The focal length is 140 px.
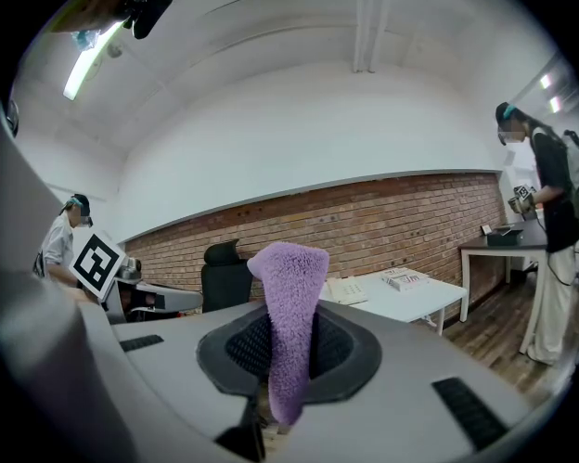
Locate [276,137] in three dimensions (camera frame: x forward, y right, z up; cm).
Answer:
(95.4, -9.8, 72.1)

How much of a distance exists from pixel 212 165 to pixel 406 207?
161.8cm

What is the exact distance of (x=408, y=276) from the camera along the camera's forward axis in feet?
1.856

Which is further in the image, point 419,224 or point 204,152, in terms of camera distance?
point 204,152

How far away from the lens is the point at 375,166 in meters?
0.839

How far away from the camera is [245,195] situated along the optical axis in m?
0.975

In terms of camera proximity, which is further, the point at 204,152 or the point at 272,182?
the point at 204,152

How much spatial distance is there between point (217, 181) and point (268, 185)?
0.443 m

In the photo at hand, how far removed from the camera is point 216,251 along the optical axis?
36.93 inches

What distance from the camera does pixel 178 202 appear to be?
3.572ft

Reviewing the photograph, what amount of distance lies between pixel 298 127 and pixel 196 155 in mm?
952

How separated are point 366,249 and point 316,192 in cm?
56.3

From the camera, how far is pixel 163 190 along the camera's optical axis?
1.137m

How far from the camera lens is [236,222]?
1.132m

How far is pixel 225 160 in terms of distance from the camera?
1.013 metres

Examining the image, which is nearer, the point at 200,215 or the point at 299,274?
the point at 299,274

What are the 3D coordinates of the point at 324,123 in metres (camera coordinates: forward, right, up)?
(0.907, 0.268, 0.834)

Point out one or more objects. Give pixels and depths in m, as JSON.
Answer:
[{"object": "cloth", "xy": [291, 317], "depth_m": 0.072}, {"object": "phone", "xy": [346, 290], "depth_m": 0.603}]
